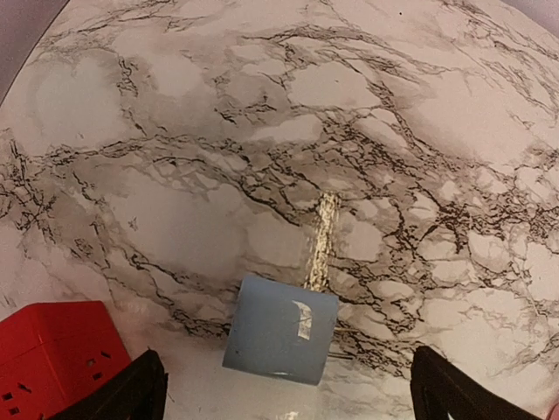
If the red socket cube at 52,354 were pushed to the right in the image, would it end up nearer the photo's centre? Yes
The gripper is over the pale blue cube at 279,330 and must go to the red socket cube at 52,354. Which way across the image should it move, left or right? Left
